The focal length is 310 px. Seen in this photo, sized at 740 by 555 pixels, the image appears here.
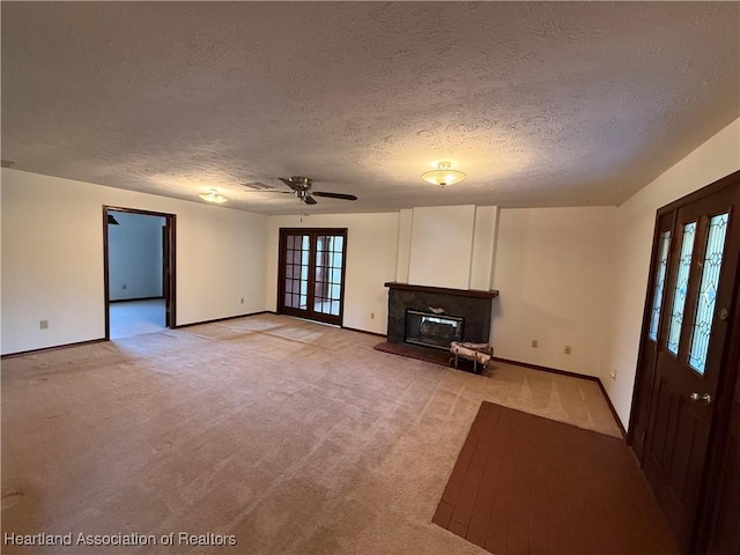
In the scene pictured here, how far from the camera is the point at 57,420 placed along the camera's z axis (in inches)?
98.3

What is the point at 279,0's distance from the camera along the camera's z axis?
0.95 meters

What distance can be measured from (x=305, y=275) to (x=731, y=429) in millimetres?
6178

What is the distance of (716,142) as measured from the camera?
171cm

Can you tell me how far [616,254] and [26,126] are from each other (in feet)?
18.7

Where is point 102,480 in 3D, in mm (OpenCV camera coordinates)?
(-1668, 1265, 1905)

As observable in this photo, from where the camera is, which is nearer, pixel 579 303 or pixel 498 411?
pixel 498 411

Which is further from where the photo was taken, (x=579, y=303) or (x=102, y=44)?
(x=579, y=303)

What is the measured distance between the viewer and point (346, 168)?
276cm

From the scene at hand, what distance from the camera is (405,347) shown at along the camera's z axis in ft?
16.4

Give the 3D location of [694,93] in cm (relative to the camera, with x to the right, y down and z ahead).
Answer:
(143, -81, 135)

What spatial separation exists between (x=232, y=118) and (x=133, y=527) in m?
2.33

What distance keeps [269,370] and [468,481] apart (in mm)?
2548

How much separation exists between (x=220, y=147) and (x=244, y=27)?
1.51 meters

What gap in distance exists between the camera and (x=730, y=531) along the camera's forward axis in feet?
4.32

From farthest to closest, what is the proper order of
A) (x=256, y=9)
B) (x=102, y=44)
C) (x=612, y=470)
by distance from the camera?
1. (x=612, y=470)
2. (x=102, y=44)
3. (x=256, y=9)

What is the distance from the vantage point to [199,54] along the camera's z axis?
4.09ft

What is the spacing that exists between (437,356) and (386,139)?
11.3ft

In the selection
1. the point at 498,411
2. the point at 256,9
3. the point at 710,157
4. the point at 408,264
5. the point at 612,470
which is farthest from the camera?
the point at 408,264

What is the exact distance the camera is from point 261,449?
2285 mm

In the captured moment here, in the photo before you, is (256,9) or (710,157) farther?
(710,157)

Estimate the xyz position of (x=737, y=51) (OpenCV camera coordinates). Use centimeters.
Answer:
(129, -80, 108)

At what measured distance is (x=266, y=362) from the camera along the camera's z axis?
402cm
